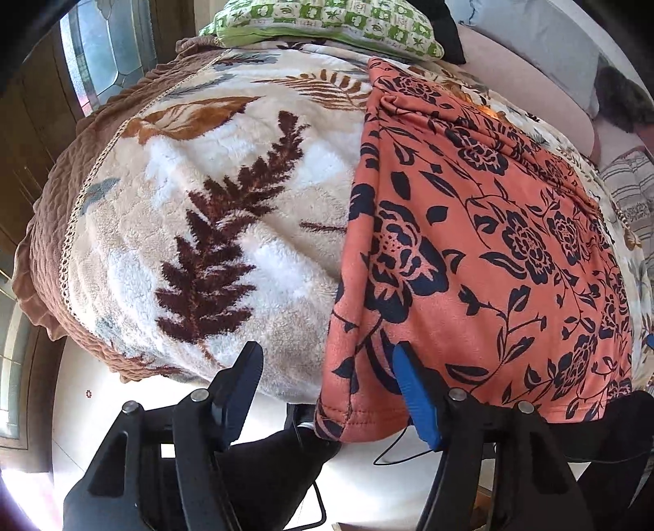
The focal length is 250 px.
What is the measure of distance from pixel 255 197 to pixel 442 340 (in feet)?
0.453

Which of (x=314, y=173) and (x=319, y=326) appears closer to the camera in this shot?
(x=319, y=326)

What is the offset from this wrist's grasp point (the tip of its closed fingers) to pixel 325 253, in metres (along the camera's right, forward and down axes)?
(0.000, 0.005, -0.049)

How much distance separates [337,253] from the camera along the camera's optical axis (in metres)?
0.136

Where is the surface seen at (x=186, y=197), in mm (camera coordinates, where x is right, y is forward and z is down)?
(-86, 132, -51)

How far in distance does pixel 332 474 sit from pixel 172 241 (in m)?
0.558

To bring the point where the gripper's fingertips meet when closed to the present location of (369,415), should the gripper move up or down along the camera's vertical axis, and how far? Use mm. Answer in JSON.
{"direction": "down", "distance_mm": 28}

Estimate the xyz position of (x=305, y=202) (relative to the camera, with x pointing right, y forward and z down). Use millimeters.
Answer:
(-13, 149, -48)

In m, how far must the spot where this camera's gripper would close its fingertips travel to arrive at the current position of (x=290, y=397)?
0.038

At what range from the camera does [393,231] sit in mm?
134

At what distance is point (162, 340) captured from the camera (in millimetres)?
120

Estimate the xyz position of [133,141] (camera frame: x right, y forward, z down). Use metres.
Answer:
(-0.178, 0.153, -0.129)

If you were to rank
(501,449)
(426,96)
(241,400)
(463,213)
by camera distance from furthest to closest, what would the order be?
(426,96)
(463,213)
(241,400)
(501,449)

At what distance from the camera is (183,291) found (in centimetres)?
12.3

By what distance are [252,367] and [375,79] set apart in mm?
346

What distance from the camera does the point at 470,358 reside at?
0.119 metres

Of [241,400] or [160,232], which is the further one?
[160,232]

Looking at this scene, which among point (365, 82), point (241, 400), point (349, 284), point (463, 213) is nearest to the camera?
point (241, 400)

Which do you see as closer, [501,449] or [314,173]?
[501,449]

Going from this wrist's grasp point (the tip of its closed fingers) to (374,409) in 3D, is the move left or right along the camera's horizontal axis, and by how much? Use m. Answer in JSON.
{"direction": "right", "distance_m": 0.023}

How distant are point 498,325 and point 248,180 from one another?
0.617 ft

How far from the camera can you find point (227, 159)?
6.31 inches

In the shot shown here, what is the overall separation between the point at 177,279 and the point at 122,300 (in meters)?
0.045

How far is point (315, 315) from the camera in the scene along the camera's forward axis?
0.122m

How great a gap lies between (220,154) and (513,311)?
24.0cm

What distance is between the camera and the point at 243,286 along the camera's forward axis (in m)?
0.125

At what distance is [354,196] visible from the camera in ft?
0.450
